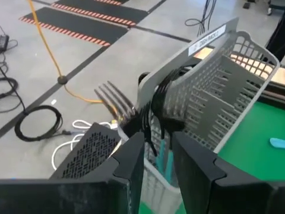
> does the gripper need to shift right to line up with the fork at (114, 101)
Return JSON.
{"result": false}
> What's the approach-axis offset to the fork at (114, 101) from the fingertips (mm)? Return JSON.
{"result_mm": 105}
